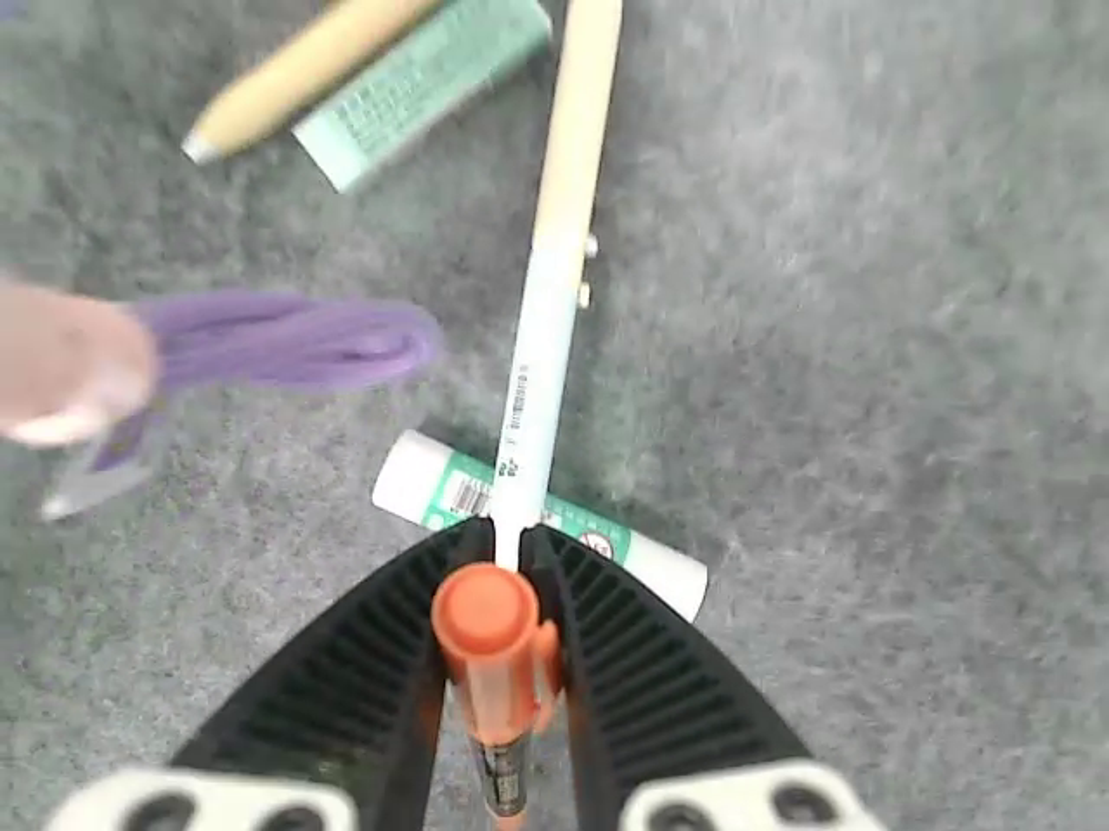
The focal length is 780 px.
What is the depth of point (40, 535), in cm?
19.7
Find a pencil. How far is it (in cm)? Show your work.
Position in the image: (298, 73)
Edge pixels: (286, 42), (326, 93)
Apparent size = sqrt((326 - 286)**2 + (93 - 42)**2) = 65 px
Physical size ~ 1.4 cm
Depth = focal length * physical size / apparent size = 780 * 1.4 / 65 = 16.8 cm
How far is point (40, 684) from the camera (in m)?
0.202
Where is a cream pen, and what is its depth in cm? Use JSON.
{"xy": [551, 260], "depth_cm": 16.6}
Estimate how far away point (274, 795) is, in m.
0.071
